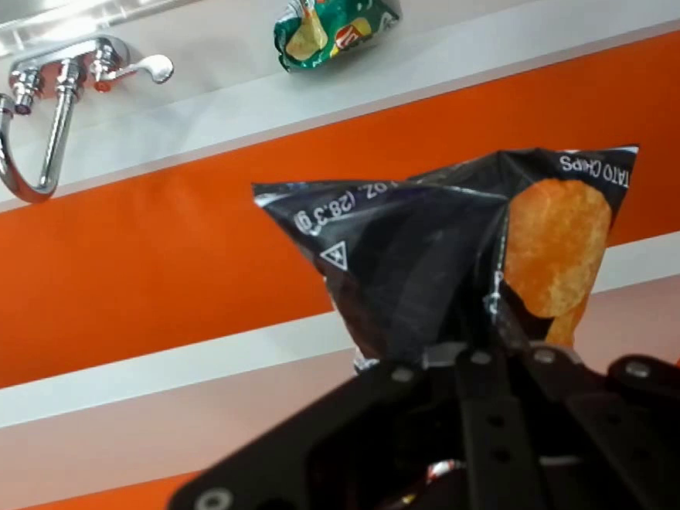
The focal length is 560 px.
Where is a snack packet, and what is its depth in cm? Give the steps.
Position in the image: (324, 25)
Edges: (274, 35), (375, 35)
Size in pixels = 375 - 274 = 101 px
Physical size ~ 12.4 cm
Distance = focal length * physical size / size in pixels = 560 * 12.4 / 101 = 68.8 cm
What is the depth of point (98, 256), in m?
0.694
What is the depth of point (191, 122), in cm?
75.4
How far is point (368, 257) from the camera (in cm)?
15.1
